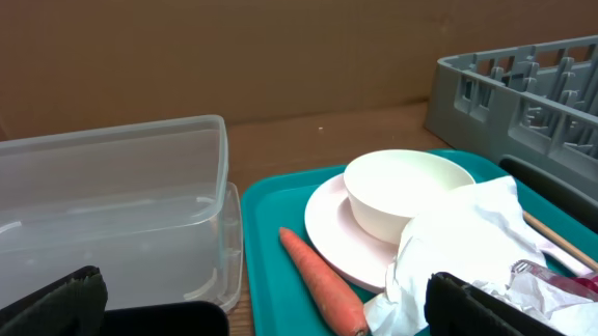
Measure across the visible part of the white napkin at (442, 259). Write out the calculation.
Real size ≈ 13.7 cm
Endpoints: (365, 304), (522, 214)
Apparent size = √((522 − 365)² + (304 − 214)²) = 181 px
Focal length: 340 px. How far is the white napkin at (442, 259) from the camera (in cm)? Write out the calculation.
Distance from the camera = focal length × real size / apparent size = 340 × 13.7 / 181 = 25.7 cm
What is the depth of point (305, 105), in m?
0.603
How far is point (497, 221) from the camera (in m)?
0.253
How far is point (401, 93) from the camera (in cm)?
60.4
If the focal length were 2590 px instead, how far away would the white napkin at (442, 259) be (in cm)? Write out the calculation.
Distance from the camera = focal length × real size / apparent size = 2590 × 13.7 / 181 = 196.0 cm
